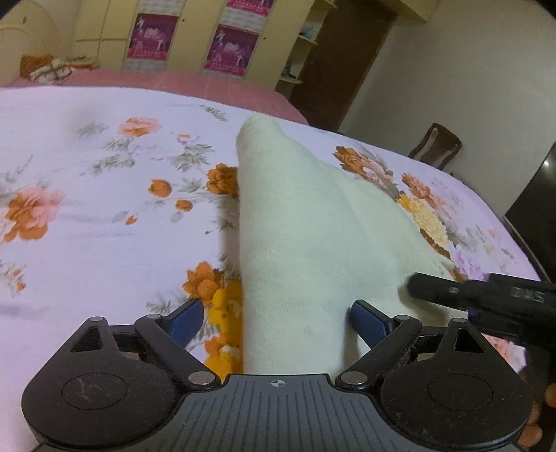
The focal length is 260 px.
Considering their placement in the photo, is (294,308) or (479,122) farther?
(479,122)

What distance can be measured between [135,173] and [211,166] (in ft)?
0.269

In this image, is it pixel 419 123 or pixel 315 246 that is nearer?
pixel 315 246

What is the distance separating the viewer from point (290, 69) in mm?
2573

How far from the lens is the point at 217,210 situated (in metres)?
0.222

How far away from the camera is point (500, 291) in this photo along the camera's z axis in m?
0.124

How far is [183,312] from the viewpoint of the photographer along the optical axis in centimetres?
11.7

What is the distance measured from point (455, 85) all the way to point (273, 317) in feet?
9.685

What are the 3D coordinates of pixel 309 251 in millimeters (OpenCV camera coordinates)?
(15, 5, 144)

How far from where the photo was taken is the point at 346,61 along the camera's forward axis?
8.758ft

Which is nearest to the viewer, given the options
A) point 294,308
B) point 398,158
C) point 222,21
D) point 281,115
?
point 294,308

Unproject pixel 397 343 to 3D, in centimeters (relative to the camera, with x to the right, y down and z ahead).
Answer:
(4.0, 3.5, 7.9)

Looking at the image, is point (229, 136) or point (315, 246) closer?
point (315, 246)

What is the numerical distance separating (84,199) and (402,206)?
1.356ft

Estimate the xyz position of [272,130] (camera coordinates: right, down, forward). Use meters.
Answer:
(-0.008, -0.095, 0.208)

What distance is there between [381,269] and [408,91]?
3.180 meters

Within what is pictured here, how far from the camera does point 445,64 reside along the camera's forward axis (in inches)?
74.42

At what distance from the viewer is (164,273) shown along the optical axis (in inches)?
6.31

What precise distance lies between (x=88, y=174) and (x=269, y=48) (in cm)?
254.0

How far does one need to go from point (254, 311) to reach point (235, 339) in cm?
3.6

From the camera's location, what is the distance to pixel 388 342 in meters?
0.080

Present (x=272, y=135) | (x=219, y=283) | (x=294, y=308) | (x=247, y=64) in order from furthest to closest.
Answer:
(x=247, y=64)
(x=272, y=135)
(x=219, y=283)
(x=294, y=308)

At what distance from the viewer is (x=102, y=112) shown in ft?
0.875
